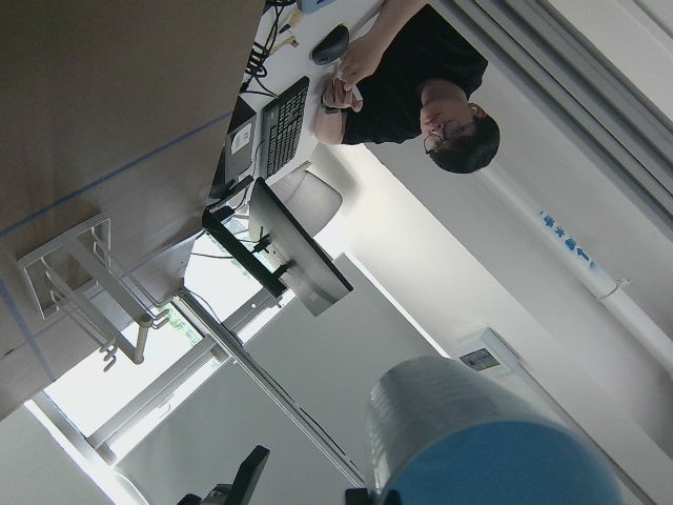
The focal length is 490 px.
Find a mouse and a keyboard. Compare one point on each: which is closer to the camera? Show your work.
Mouse: at (330, 47), depth ≈ 109.7 cm
Keyboard: at (284, 115), depth ≈ 122.3 cm
Depths: 109.7 < 122.3
Answer: mouse
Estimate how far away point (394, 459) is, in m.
0.197
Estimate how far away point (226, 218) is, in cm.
146.9
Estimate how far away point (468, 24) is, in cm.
43.9
